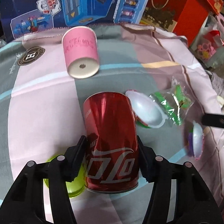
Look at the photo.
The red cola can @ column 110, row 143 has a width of 4.4 centimeters.
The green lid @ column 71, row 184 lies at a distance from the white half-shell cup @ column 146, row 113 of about 13.7 centimeters.
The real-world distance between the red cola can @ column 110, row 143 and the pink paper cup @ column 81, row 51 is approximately 13.1 centimeters.
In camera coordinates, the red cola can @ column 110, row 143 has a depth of 7.9 centimeters.
